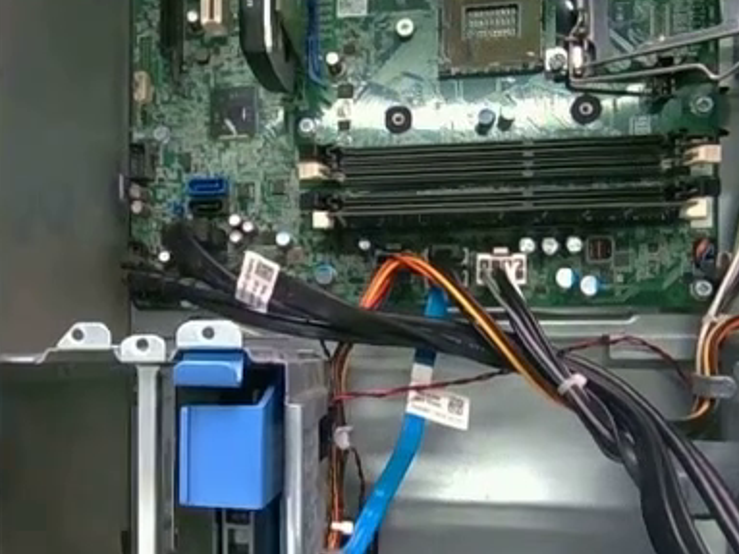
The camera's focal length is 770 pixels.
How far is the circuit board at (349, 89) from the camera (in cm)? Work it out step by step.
Actual span ≈ 24.6 cm
Edge pixels: (134, 85), (722, 98)
Apparent span = √((722 − 134)² + (98 − 85)²) = 588 px
Depth = focal length × actual span ÷ apparent span = 770 × 24.6 ÷ 588 = 32.2 cm
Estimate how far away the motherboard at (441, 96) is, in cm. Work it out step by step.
Actual span ≈ 24.6 cm
Edge pixels: (134, 96), (724, 96)
Apparent span = 724 − 134 = 590 px
Depth = focal length × actual span ÷ apparent span = 770 × 24.6 ÷ 590 = 32.1 cm
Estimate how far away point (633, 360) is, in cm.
31.5
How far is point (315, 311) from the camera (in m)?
0.266
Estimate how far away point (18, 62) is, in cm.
23.0
